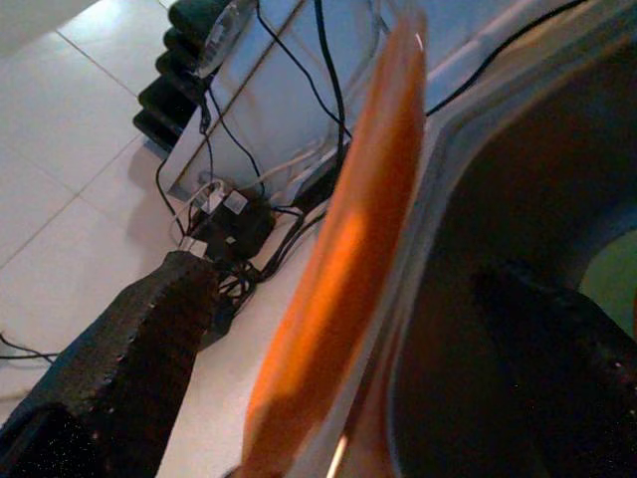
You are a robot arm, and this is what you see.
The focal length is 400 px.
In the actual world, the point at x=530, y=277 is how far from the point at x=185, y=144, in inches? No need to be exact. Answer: The distance separating the point at x=530, y=277 and the point at x=185, y=144 is roughly 30 inches.
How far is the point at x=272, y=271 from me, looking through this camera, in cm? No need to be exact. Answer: In camera coordinates, the point at x=272, y=271 has a depth of 60 centimetres.
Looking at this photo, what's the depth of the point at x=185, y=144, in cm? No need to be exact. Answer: The estimated depth of the point at x=185, y=144 from the camera is 76 centimetres.
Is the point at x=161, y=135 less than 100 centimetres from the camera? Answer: yes
